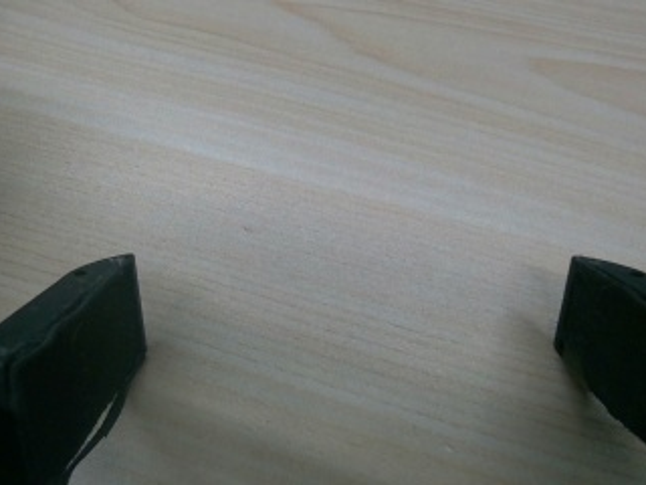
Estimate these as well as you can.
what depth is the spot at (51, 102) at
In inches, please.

Around 5.1 inches.

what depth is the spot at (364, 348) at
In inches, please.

Around 3.9 inches.

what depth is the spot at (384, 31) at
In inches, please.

Around 5.8 inches.

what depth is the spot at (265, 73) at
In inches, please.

Around 5.4 inches.

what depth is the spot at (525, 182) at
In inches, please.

Around 4.8 inches.

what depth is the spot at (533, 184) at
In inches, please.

Around 4.8 inches.

